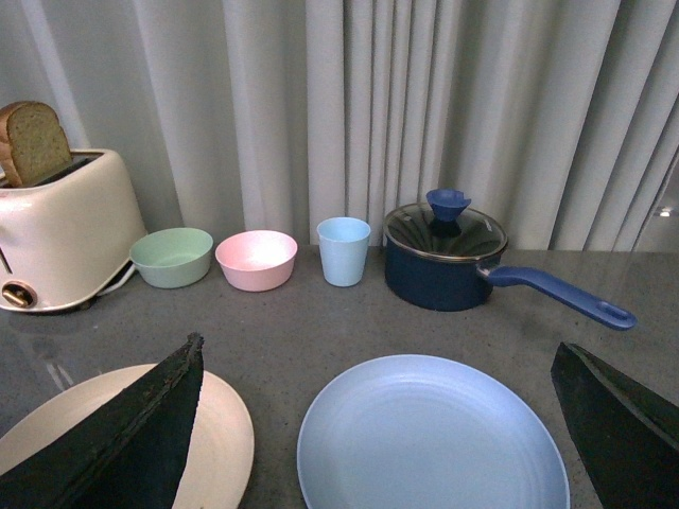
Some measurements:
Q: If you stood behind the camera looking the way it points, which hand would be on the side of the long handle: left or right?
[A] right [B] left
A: [A]
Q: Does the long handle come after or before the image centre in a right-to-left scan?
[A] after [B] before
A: [B]
